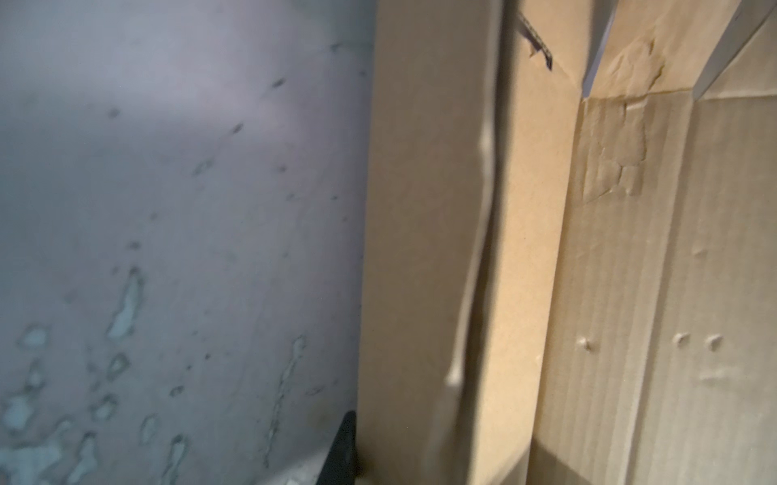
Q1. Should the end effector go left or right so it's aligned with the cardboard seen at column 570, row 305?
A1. right

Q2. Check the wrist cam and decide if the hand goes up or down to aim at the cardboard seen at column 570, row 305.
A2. up

